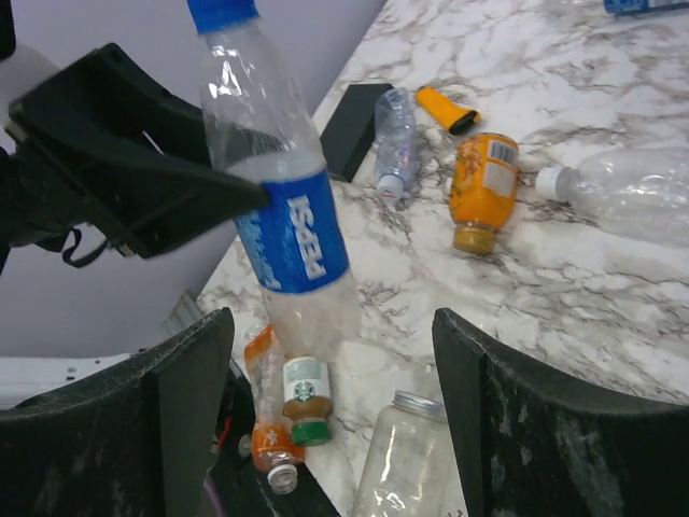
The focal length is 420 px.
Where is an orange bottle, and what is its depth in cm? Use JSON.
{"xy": [484, 183], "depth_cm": 40.8}
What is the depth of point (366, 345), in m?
0.50
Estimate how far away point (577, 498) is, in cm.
6.0
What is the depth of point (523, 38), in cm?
52.8
